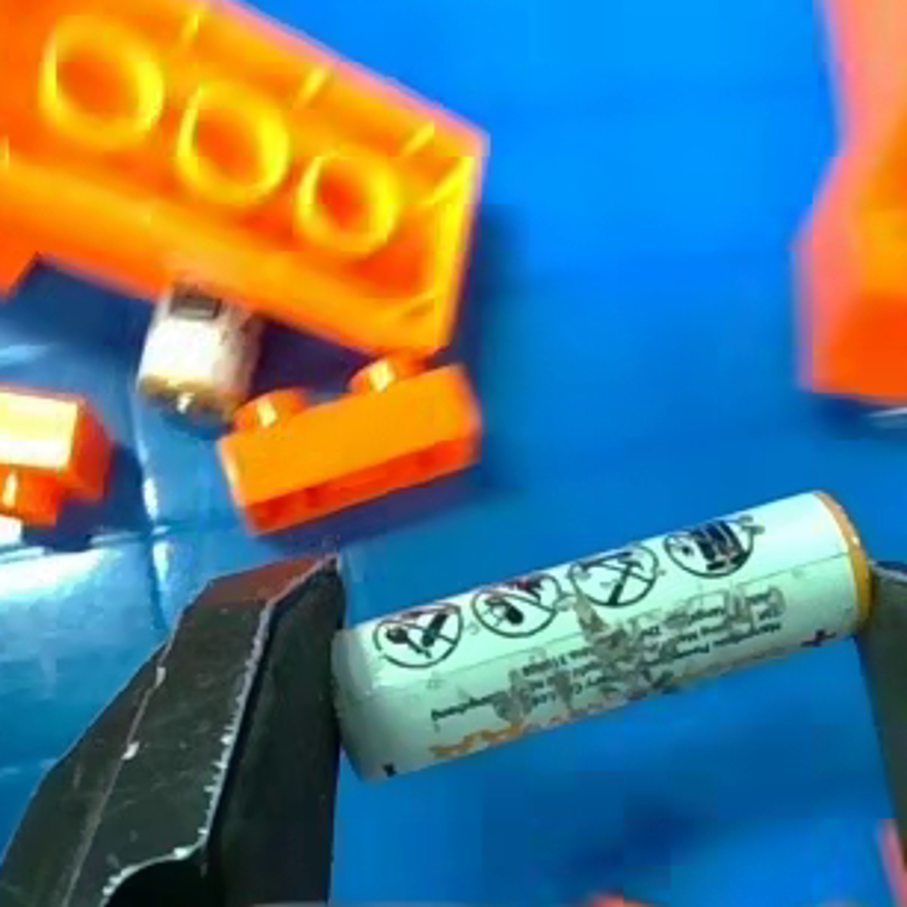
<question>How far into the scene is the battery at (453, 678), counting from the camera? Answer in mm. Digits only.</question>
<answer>104</answer>
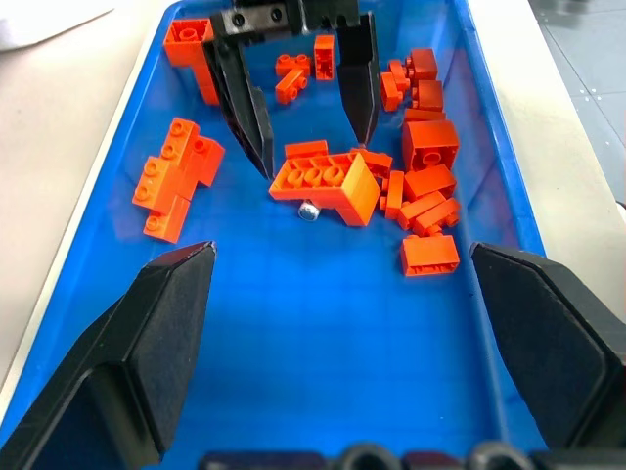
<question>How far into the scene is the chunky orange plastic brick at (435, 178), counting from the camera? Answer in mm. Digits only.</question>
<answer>241</answer>
